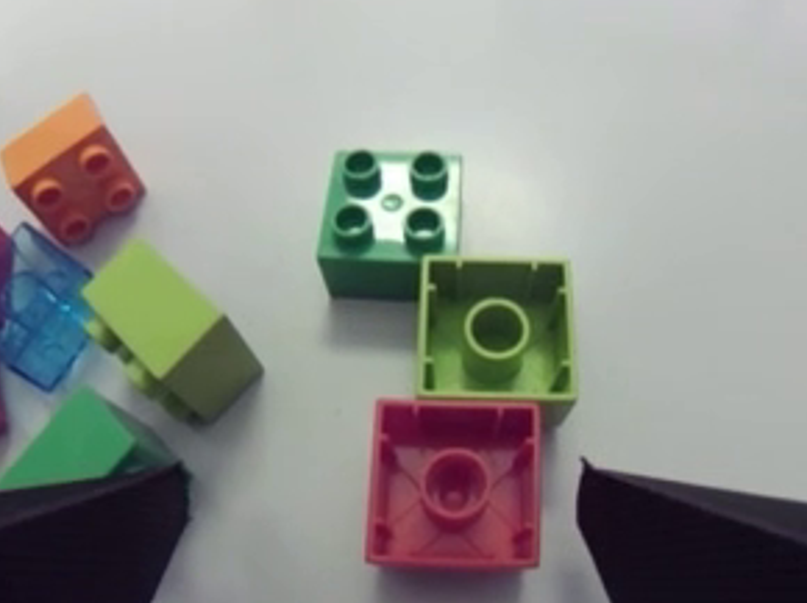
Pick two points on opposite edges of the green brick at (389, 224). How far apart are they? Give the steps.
True size ~ 3.5 cm
Endpoints: (387, 299), (392, 154)
Apparent size = sqrt((392 - 387)**2 + (299 - 154)**2) = 145 px
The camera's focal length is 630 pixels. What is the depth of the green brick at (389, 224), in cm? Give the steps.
Depth = focal length * true size / apparent size = 630 * 3.5 / 145 = 15.2 cm
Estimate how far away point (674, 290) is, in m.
0.149
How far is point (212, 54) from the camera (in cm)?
20.3
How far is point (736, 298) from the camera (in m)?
0.146
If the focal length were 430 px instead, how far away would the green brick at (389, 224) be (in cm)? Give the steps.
Depth = focal length * true size / apparent size = 430 * 3.5 / 145 = 10.4 cm
